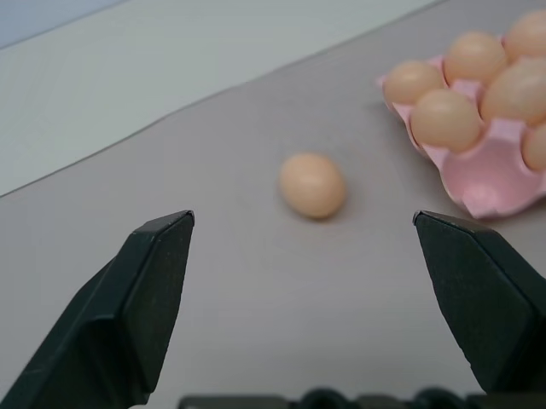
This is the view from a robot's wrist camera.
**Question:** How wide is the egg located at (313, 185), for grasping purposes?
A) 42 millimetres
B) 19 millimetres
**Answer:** A)

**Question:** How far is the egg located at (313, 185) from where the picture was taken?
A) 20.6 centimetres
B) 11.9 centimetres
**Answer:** A)

